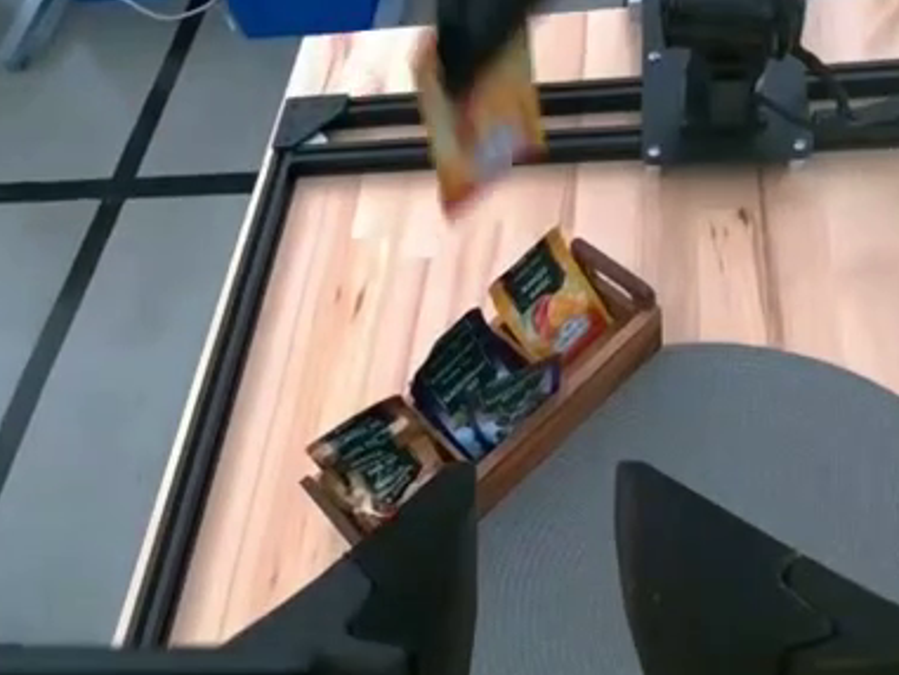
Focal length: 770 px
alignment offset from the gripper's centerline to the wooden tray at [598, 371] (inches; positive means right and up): (2.5, -4.4)
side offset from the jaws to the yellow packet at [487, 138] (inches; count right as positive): -0.3
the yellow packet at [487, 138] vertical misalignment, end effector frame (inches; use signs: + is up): 1.5
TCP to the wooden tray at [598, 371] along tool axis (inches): 14.1
